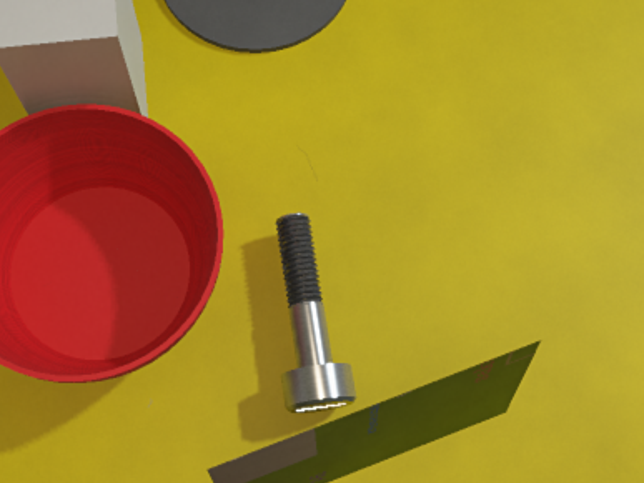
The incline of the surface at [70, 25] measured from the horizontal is 0 deg.
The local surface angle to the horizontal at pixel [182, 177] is 74 deg.
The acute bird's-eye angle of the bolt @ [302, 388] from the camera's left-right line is 81 deg.
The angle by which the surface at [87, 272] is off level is 0 deg.
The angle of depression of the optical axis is 72 deg.
